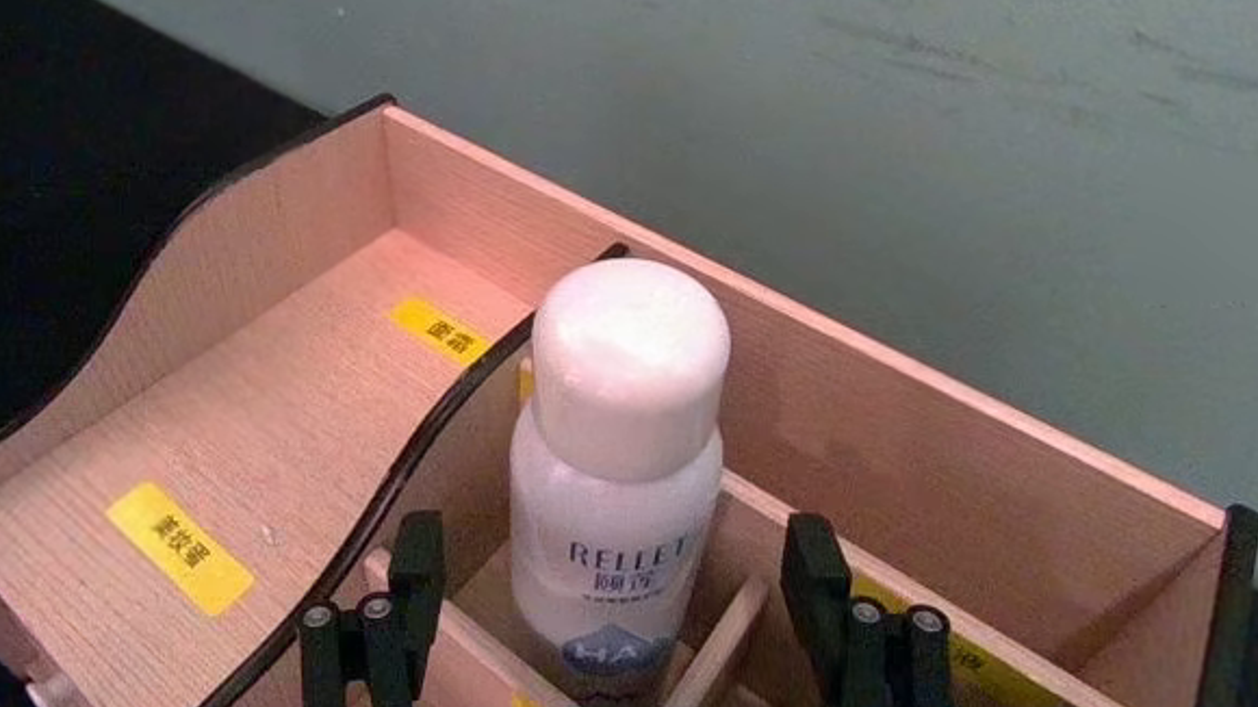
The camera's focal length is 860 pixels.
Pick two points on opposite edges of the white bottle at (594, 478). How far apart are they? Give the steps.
True span ≈ 4.0 cm
Edges: (513, 470), (716, 492)
Span in pixels = √((716 − 513)² + (492 − 470)²) = 204 px
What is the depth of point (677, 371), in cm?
14.3
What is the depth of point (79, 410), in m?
0.254
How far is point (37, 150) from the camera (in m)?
0.506
